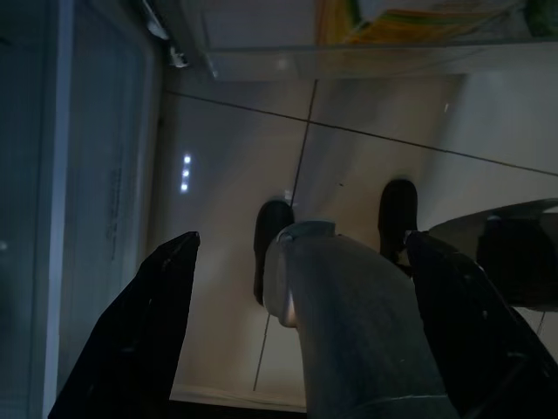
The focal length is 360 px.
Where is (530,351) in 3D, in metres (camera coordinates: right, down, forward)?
(0.044, 0.026, 0.064)

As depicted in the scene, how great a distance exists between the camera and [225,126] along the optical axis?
1.933 feet

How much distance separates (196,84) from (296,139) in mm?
185

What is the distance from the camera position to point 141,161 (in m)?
0.503

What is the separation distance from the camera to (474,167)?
2.123ft

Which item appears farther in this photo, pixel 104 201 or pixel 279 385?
pixel 279 385

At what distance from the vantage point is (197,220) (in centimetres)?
61.3

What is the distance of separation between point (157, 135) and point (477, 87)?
557 millimetres

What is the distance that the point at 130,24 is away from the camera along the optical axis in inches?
14.47

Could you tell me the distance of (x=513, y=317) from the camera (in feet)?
0.235

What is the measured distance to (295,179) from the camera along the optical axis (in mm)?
619

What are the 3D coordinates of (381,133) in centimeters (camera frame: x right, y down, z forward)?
(16.7, -12.8, 62.0)

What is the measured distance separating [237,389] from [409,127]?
56.9 cm

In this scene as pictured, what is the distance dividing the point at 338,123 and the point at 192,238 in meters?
0.536

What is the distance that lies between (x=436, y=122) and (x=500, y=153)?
13.6 centimetres

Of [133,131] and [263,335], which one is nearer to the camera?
[133,131]

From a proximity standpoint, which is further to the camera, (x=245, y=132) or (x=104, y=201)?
(x=245, y=132)

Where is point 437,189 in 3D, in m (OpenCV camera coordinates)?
(0.275, -0.032, 0.645)

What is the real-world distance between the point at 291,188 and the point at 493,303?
0.550m

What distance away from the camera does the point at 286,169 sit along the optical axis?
2.014 feet

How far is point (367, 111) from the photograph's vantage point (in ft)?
2.010
